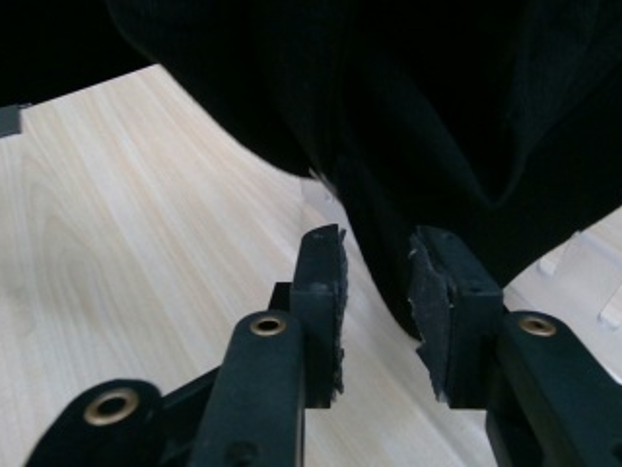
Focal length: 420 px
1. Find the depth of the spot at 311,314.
Roughly 3.0in.
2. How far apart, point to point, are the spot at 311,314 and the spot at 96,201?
They're about 11.5in apart.
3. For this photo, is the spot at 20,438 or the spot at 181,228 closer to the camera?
The spot at 20,438, by the look of it.
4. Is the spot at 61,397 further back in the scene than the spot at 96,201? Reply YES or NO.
NO
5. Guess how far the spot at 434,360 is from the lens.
Around 3.2in.
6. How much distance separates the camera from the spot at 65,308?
10.4in or so.
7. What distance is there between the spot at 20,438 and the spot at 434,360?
Approximately 9.0in.
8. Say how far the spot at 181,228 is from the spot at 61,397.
It's about 4.7in.
